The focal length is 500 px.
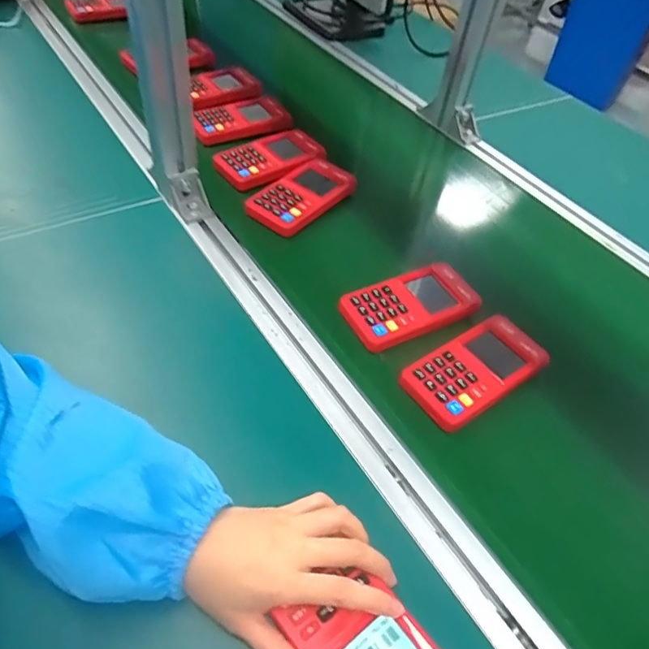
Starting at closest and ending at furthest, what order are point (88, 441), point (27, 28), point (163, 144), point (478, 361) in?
point (88, 441) < point (478, 361) < point (163, 144) < point (27, 28)

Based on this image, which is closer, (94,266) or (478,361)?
(478,361)

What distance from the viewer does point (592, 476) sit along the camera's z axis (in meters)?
0.608

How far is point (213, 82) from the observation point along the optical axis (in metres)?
0.774

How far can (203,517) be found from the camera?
318 mm

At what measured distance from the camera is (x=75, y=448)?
0.312m

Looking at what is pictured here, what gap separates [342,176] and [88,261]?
1.079 ft

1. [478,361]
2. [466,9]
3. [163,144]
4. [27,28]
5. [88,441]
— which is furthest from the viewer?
[27,28]

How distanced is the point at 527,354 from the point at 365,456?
186 mm

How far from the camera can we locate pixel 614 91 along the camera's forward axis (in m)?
2.299

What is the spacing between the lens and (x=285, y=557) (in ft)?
0.995

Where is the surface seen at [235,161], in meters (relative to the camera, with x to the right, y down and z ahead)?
(-0.113, -0.206, 0.648)

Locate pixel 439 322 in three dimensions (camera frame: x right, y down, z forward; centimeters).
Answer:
(11.5, -0.1, 49.9)

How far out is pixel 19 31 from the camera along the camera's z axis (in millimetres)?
856

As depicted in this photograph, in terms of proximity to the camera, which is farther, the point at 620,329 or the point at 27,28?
the point at 27,28

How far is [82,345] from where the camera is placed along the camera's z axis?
668 millimetres

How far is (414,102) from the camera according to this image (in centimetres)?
85.1

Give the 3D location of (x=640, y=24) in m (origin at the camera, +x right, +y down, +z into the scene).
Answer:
(1.256, -1.187, 2.046)

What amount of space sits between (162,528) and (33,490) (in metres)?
0.075

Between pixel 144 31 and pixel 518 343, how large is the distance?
47.4 cm

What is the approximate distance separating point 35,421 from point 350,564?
216mm

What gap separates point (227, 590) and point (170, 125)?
482 millimetres

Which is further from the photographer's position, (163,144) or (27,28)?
(27,28)
